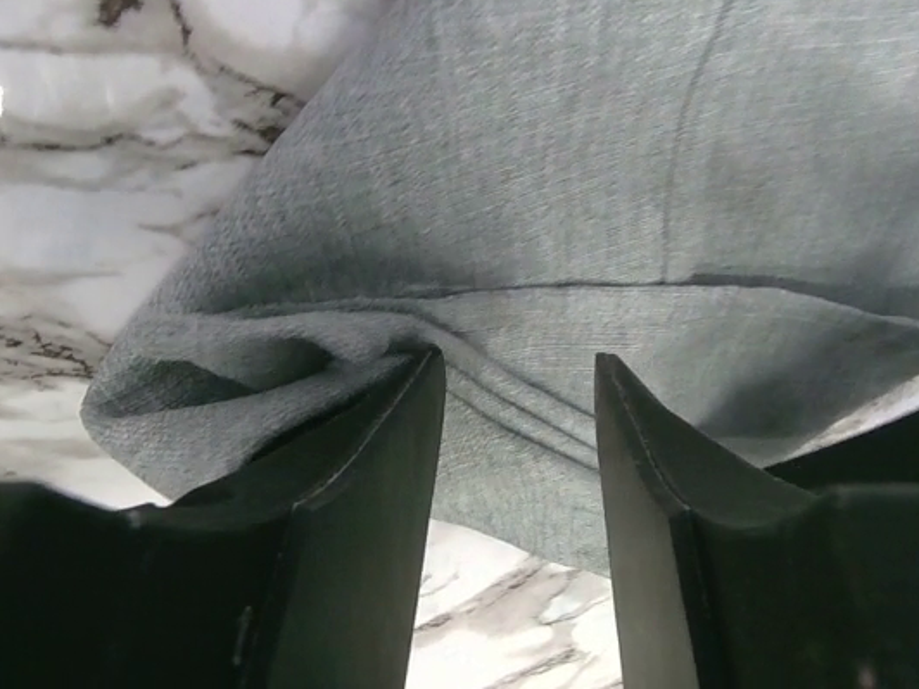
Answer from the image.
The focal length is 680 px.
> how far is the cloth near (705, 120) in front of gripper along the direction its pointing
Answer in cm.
5.4 cm in the pointing direction.
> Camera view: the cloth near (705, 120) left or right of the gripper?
Pretty sure it's right.
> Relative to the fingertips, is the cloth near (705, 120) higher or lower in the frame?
In the frame, the cloth near (705, 120) appears higher than the fingertips.
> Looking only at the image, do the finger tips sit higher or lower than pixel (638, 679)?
The finger tips are higher in the image.
